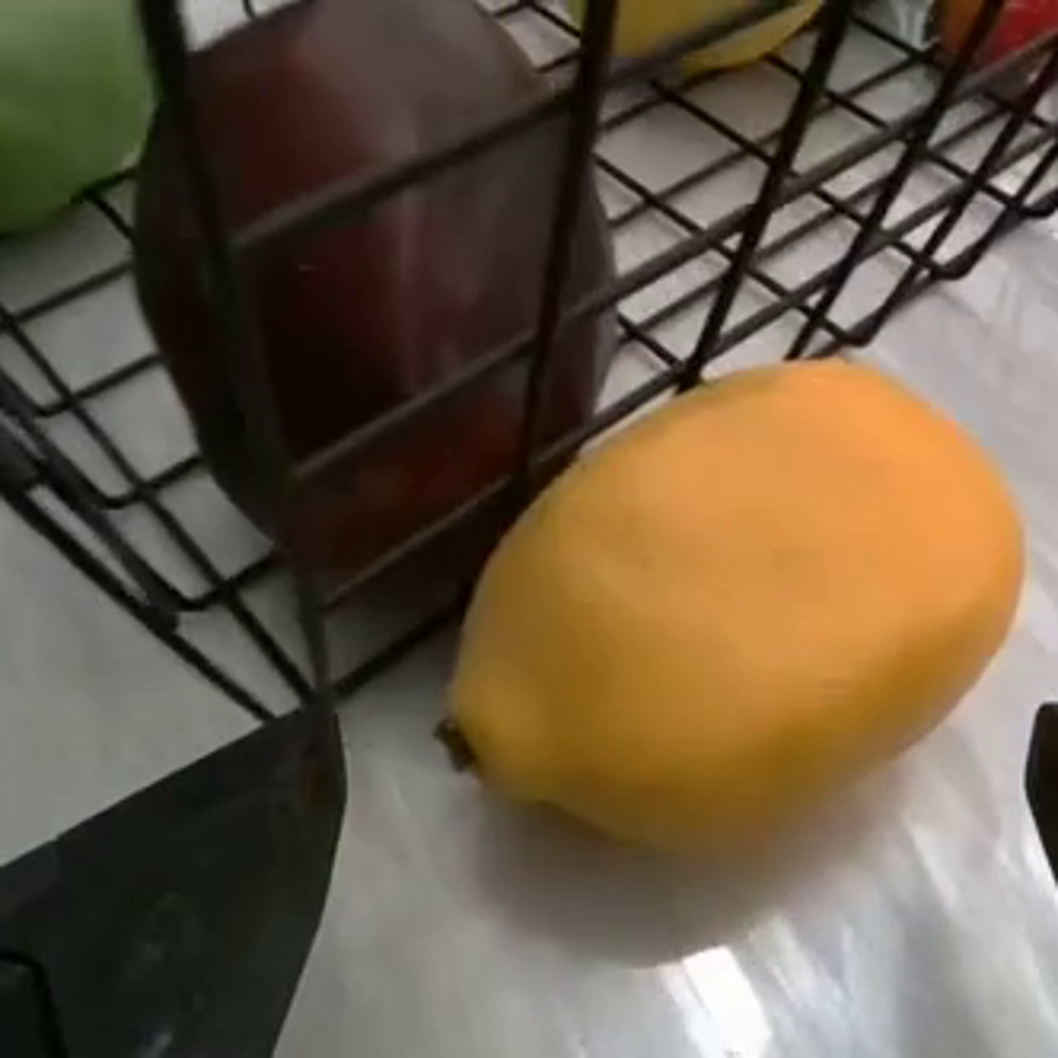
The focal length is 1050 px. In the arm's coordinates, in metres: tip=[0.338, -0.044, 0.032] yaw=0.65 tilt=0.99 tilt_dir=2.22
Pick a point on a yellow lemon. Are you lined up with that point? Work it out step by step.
Yellow lemon: pixel (740, 607)
Spot straight below the gripper: (688, 758)
Offset right in the image ≈ 0.006 m
Offset up in the image ≈ 0.015 m
Image right, in the arm's axes = (cos(yaw), sin(yaw)) = (cos(0.65), sin(0.65)) = (0.796, 0.605)
Image up, in the arm's axes = (-sin(yaw), cos(yaw)) = (-0.605, 0.796)
Move = offset right * image right + offset up * image up = 0.006 * (0.796, 0.605) + 0.015 * (-0.605, 0.796) = (-0.004, 0.016) m
Target = tip + move = (0.338, -0.044) + (-0.004, 0.016) = (0.334, -0.028) m
Length of the move = sqrt((-0.004)^2 + 0.016^2) = 0.016 m
Lined up (within 0.02 m)? 0.016 < 0.02, so yes
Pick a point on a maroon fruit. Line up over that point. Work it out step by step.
Maroon fruit: pixel (358, 288)
Spot straight below the gripper: (688, 758)
Offset right in the image ≈ -0.035 m
Offset up in the image ≈ 0.044 m
Image right, in the arm's axes = (cos(yaw), sin(yaw)) = (cos(0.65), sin(0.65)) = (0.796, 0.605)
Image up, in the arm's axes = (-sin(yaw), cos(yaw)) = (-0.605, 0.796)
Move = offset right * image right + offset up * image up = -0.035 * (0.796, 0.605) + 0.044 * (-0.605, 0.796) = (-0.054, 0.014) m
Target = tip + move = (0.338, -0.044) + (-0.054, 0.014) = (0.284, -0.030) m
Length of the move = sqrt((-0.054)^2 + 0.014^2) = 0.056 m
Lined up before moving (within 0.02 m)? 0.056 >= 0.02, so no
